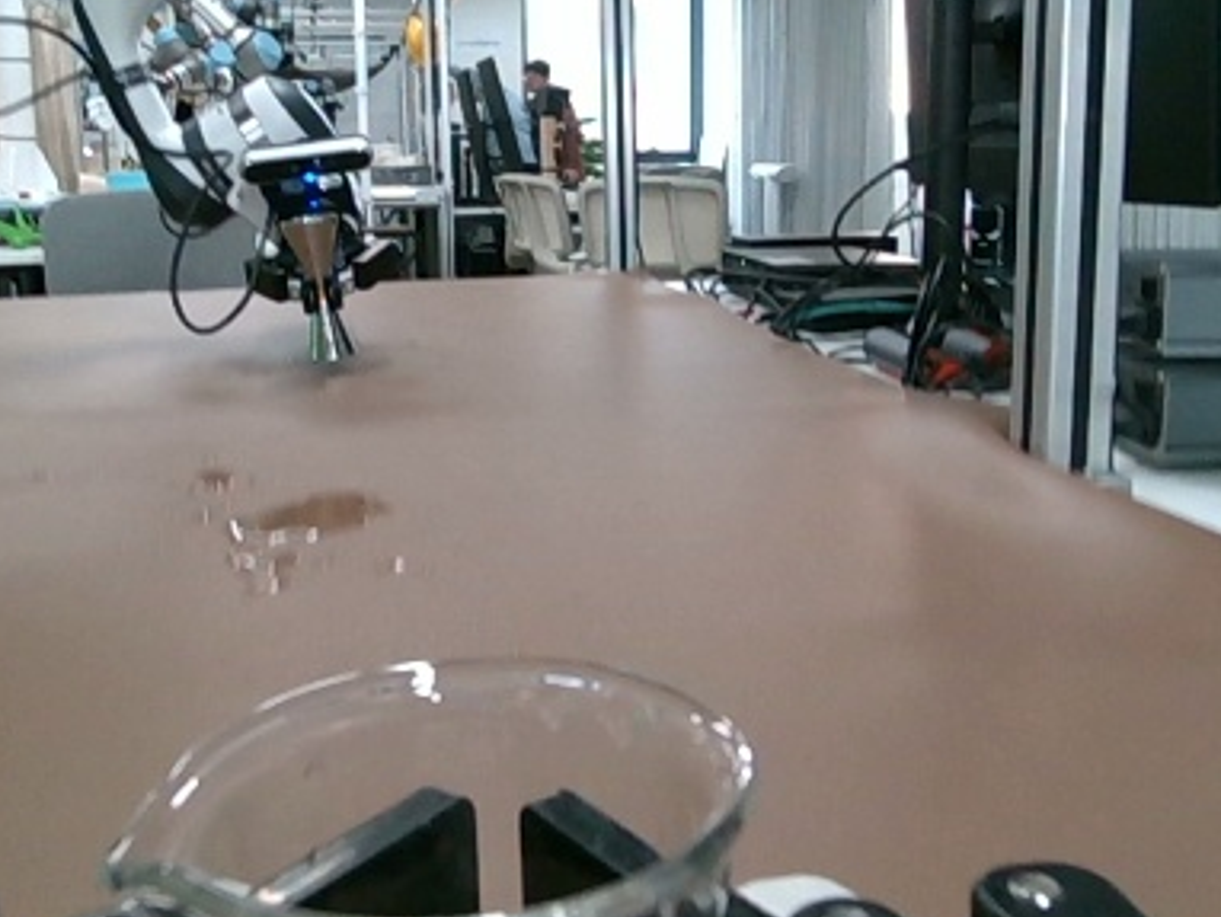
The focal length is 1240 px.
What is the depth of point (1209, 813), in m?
0.333
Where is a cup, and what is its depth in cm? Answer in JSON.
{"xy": [436, 886], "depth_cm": 13.3}
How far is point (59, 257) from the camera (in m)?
2.611
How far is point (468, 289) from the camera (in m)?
1.668
